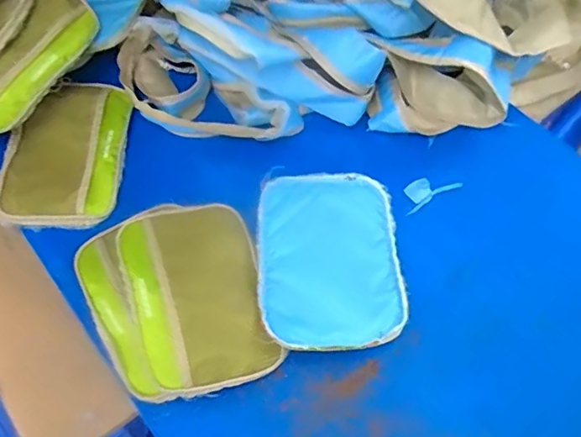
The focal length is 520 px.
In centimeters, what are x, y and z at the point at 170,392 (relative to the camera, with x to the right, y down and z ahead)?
(-10.9, 15.8, 47.6)

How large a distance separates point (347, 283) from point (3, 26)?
0.442m

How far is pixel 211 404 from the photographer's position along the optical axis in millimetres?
485

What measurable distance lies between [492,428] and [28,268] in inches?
21.31

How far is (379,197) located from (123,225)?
27.8cm

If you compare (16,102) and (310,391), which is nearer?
(310,391)

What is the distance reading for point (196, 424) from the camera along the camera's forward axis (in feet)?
1.575

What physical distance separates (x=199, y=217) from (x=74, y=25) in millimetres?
264

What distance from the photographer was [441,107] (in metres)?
0.641

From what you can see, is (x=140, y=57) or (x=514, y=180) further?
(x=140, y=57)

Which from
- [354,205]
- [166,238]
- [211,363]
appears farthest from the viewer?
[354,205]

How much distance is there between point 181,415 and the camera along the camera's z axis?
18.91 inches

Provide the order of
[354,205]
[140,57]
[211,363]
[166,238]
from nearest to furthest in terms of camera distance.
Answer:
[211,363]
[166,238]
[354,205]
[140,57]

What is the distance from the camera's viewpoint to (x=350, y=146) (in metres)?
0.652

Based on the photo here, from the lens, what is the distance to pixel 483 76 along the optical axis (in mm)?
571

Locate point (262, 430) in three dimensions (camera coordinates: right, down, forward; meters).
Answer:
(-0.026, 0.196, 0.481)

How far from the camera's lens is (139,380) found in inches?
18.93

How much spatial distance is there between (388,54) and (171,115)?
25.8 centimetres

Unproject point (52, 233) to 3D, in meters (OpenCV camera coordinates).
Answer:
(-0.263, 0.016, 0.575)

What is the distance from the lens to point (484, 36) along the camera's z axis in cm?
56.8

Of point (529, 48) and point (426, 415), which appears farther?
point (529, 48)

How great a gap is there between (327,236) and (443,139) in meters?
0.193

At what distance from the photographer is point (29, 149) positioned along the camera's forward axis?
62.4cm
